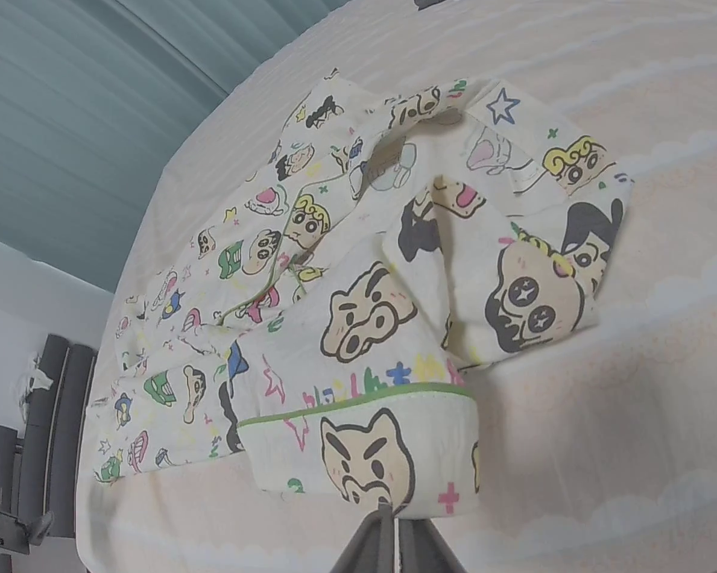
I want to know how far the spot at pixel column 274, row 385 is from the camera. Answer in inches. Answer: 5.9 in
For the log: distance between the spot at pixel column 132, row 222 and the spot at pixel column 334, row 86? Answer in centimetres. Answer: 209.4 cm
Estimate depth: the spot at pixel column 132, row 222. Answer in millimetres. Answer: 1824 mm
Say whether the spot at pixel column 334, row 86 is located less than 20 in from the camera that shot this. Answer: yes
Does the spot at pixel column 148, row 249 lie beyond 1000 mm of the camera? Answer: no
